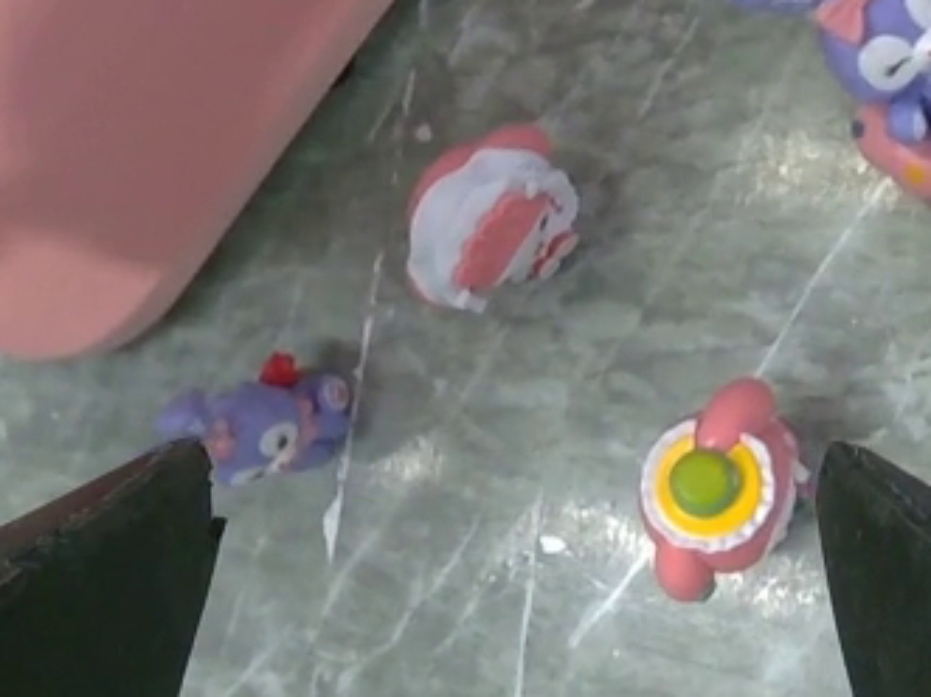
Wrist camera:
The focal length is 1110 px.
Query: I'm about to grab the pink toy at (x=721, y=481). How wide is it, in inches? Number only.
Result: 1.8
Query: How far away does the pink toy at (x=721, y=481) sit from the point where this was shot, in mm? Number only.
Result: 266
